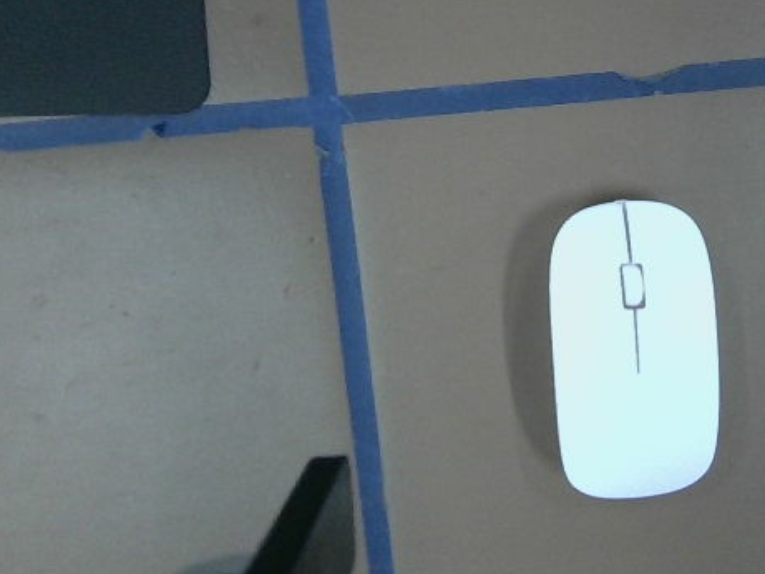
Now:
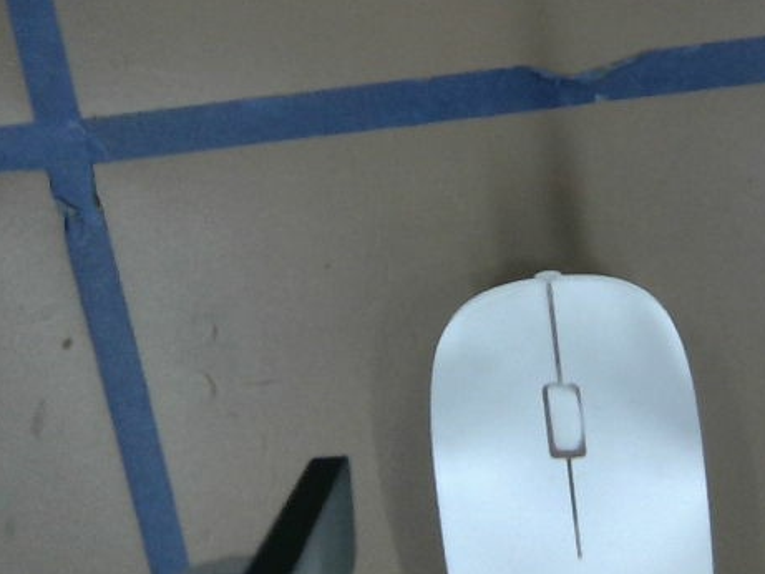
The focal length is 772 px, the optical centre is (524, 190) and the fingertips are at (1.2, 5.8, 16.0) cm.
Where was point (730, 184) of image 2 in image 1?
[736, 149]
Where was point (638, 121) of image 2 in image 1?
[680, 108]
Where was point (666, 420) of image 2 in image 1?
[694, 288]
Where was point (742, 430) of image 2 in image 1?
[738, 308]
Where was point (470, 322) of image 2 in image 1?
[573, 227]
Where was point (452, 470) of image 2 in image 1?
[560, 315]
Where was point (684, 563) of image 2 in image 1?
[701, 375]
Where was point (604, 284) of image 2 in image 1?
[658, 206]
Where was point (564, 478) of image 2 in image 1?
[631, 321]
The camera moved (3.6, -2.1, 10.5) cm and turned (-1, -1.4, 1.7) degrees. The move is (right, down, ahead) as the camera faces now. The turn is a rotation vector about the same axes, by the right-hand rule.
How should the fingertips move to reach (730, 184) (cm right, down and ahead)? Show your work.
Same point in image 1: (736, 149)
Lens distortion: small
Without the rotation = (736, 149) rotated by (1, 1.4, -1.7) degrees = (755, 129)
Parallax in y = 129 - 184 = -55 px
Pixels from centre = 129 - 190 = -61 px
Depth = (focal length × move down - pixels from centre × move ahead) / parallax = (772 × (-2.1) - (-61) × 10.5) / (-55) = (-1621.2 - (-640.5)) / (-55) = -980.7 / (-55) = 17.8 cm
Right of the camera = (x - centre x) × depth / focal length = (730 - 524) × 17.8 / 772 = 4.7 cm
Down from the camera = (y - centre y) × depth / focal length = (184 - 190) × 17.8 / 772 = -0.1 cm
Offset = (right, down, depth) - fingertips = (4.7, -0.1, 17.8) - (1.2, 5.8, 16.0) = (3.5, -5.9, 1.8) cm
Between the fingers? no
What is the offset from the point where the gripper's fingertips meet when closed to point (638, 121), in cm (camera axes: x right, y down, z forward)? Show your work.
Same point in image 1: (680, 108)
Lens distortion: small
Without the rotation = (680, 108) rotated by (1, 1.4, -1.7) degrees = (697, 89)
Parallax in x = 697 - 638 = 59 px
Pixels from centre = 697 - 524 = 173 px
Depth = (focal length × move right - pixels from centre × move ahead) / parallax = (772 × 3.6 - 173 × 10.5) / 59 = (2779.2 - 1816.5) / 59 = 962.7 / 59 = 16.3 cm
Right of the camera = (x - centre x) × depth / focal length = (638 - 524) × 16.3 / 772 = 2.4 cm
Down from the camera = (y - centre y) × depth / focal length = (121 - 190) × 16.3 / 772 = -1.5 cm
Offset = (right, down, depth) - fingertips = (2.4, -1.5, 16.3) - (1.2, 5.8, 16.0) = (1.2, -7.3, 0.3) cm
Between the fingers? no
